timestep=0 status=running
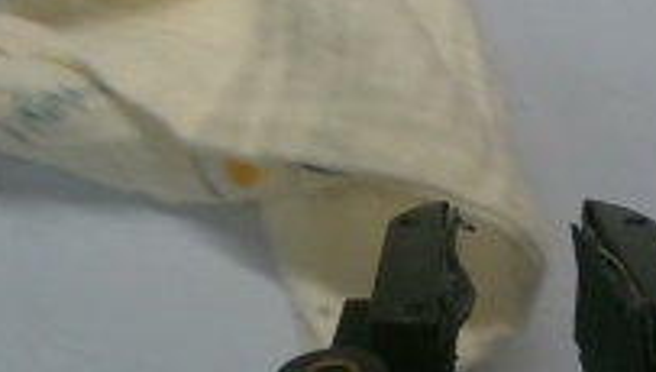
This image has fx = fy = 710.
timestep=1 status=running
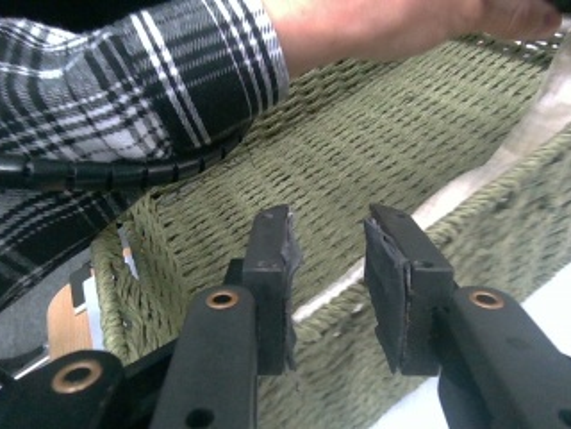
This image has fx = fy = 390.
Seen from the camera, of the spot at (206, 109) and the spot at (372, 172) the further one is the spot at (372, 172).
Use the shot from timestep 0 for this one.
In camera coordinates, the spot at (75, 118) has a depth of 19.2 centimetres.
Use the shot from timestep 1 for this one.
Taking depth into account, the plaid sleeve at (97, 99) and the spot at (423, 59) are 35.4 centimetres apart.
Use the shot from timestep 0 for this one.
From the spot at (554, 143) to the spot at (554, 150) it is 0.2 centimetres.
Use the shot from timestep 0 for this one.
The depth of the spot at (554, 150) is 18.4 centimetres.
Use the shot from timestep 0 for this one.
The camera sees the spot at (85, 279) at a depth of 20.6 centimetres.
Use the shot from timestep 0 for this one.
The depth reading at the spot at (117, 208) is 21.6 centimetres.
